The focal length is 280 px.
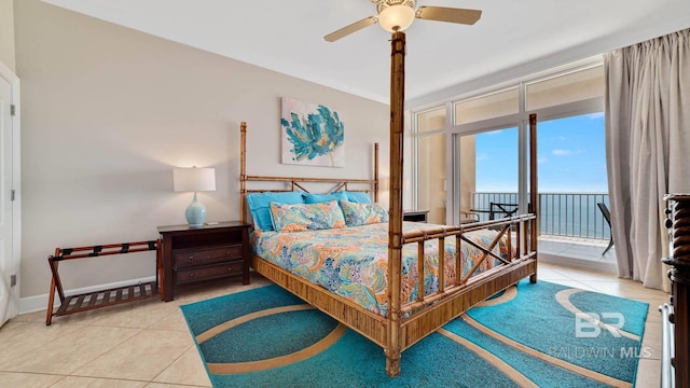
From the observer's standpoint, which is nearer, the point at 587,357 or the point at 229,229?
the point at 587,357

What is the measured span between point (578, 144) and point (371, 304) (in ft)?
13.9

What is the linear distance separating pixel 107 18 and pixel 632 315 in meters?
5.54

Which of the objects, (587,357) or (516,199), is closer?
(587,357)

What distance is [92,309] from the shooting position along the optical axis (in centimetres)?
231

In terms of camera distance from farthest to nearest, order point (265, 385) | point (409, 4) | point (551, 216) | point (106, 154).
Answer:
1. point (551, 216)
2. point (106, 154)
3. point (409, 4)
4. point (265, 385)

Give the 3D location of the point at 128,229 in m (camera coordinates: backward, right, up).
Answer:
(-2.88, -2.26, -0.37)

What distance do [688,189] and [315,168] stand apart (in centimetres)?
418

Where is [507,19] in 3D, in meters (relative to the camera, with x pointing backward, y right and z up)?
(-2.80, 1.65, 1.77)

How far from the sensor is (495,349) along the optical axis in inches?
71.9

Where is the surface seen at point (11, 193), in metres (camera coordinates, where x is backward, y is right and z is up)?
(-2.29, -2.77, 0.00)

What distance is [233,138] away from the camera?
11.5ft

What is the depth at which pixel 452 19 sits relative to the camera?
6.72 feet

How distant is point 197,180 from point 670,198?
322 centimetres

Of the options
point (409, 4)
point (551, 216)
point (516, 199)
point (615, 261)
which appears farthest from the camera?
point (551, 216)

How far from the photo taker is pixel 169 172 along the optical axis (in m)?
3.10

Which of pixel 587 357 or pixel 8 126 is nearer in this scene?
pixel 587 357

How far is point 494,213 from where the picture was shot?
503 cm

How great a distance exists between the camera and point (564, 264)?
12.5ft

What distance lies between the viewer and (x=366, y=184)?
490 centimetres

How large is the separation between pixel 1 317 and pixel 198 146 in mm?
2120

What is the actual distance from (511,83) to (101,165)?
5.35 m

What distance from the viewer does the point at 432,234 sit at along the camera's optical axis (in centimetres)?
180
